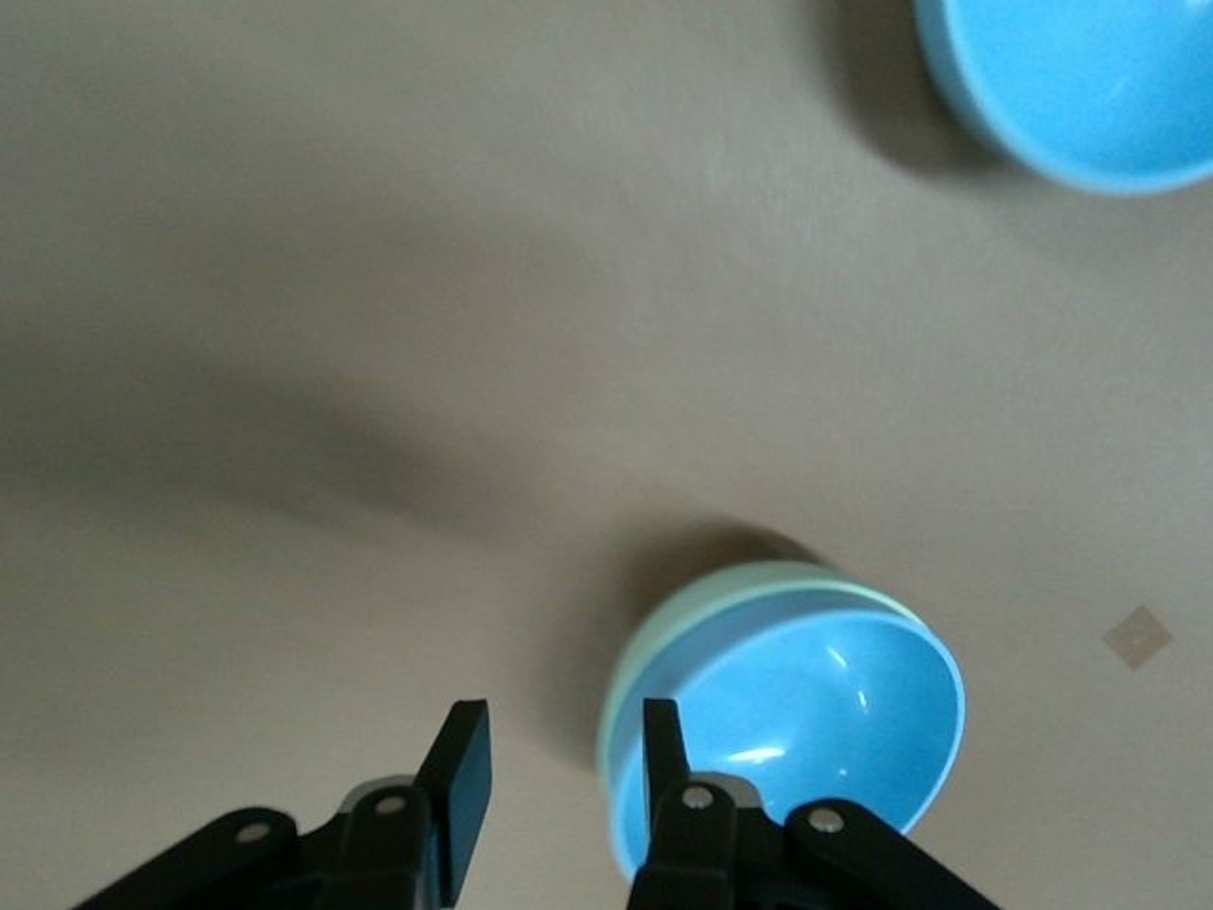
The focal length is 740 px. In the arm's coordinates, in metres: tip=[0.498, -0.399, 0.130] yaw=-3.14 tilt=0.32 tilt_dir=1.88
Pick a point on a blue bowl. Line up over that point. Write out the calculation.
Blue bowl: pixel (804, 730)
Spot straight below the gripper: (550, 492)
Offset right in the picture ≈ 0.103 m
Offset up in the picture ≈ -0.106 m
Picture right, in the arm's axes = (cos(yaw), sin(yaw)) = (cos(-3.14), sin(-3.14)) = (-1.000, -0.002)
Picture up, in the arm's axes = (-sin(yaw), cos(yaw)) = (0.002, -1.000)
Move = offset right · picture right + offset up · picture up = 0.103 · (-1.000, -0.002) + (-0.106) · (0.002, -1.000) = (-0.103, 0.106) m
New position = tip + move = (0.498, -0.399) + (-0.103, 0.106) = (0.395, -0.293) m
Distance to move = √((-0.103)² + 0.106²) = 0.148 m
Already lined up (within 0.02 m)? 0.148 ≥ 0.02, so no
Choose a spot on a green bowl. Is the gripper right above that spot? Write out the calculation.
Green bowl: pixel (654, 655)
Spot straight below the gripper: (550, 492)
Offset right in the picture ≈ 0.033 m
Offset up in the picture ≈ -0.038 m
Picture right, in the arm's axes = (cos(yaw), sin(yaw)) = (cos(-3.14), sin(-3.14)) = (-1.000, -0.002)
Picture up, in the arm's axes = (-sin(yaw), cos(yaw)) = (0.002, -1.000)
Move = offset right · picture right + offset up · picture up = 0.033 · (-1.000, -0.002) + (-0.038) · (0.002, -1.000) = (-0.033, 0.038) m
New position = tip + move = (0.498, -0.399) + (-0.033, 0.038) = (0.465, -0.361) m
Distance to move = √((-0.033)² + 0.038²) = 0.050 m
Lined up (within 0.02 m)? 0.050 ≥ 0.02, so no
